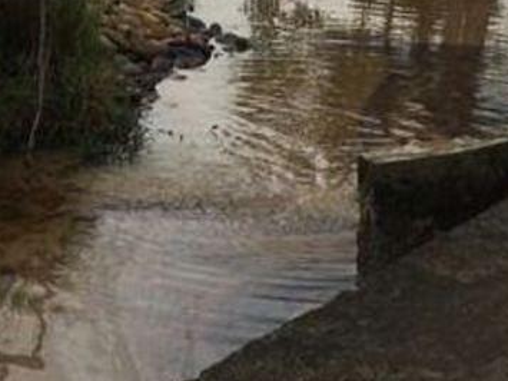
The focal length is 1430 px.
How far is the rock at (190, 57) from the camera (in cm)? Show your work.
Edges: (174, 55), (210, 57)
Physical size: about 26.9 cm
Apparent size = sqrt((210 - 174)^2 + (57 - 55)^2) = 36 px
Distance = focal length * physical size / apparent size = 1430 * 26.9 / 36 = 1068.5 cm
